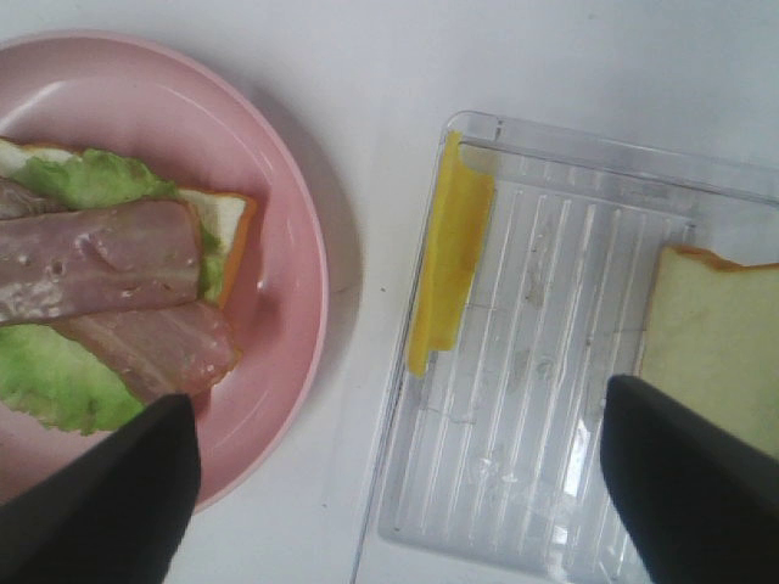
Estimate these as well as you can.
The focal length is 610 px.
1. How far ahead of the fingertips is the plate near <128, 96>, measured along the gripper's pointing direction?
176 mm.
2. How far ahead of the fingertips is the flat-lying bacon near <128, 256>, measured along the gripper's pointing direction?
130 mm.
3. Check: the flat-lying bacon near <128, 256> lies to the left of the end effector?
Yes.
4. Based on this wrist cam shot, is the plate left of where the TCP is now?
Yes.
